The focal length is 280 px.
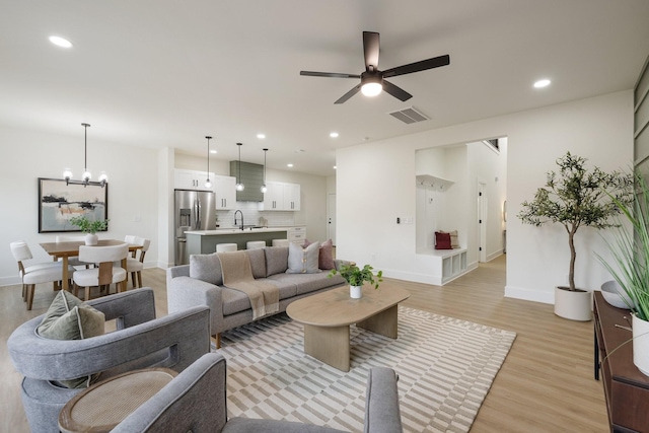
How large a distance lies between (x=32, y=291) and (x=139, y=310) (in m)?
3.09

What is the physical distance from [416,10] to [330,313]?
8.23ft

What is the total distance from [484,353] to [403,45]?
9.68 feet

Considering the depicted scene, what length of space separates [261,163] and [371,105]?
520 centimetres

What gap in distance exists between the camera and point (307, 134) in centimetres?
535

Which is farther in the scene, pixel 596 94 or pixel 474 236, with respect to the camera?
pixel 474 236

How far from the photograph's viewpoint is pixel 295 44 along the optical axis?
8.32 feet

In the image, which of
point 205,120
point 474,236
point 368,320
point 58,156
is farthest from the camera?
point 474,236

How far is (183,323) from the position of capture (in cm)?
166

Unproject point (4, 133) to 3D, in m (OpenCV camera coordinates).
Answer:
(-5.64, -1.47, 4.89)

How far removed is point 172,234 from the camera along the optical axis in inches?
255

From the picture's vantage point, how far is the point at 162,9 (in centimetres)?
210

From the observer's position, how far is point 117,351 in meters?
1.35

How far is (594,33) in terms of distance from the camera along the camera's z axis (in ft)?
7.79

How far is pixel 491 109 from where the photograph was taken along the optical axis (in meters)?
4.05

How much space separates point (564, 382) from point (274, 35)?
12.1ft

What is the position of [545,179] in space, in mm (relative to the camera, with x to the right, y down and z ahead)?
(3183, -527, 4004)

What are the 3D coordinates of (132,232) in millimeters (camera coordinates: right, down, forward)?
(-4347, 367, 6277)

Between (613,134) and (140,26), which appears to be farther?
(613,134)

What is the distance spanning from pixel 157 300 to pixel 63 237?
9.19 feet

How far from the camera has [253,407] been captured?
188 cm

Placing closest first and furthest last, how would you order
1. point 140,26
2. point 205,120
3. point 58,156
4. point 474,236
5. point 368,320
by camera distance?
point 140,26
point 368,320
point 205,120
point 58,156
point 474,236

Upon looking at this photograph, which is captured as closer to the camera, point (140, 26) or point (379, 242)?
point (140, 26)
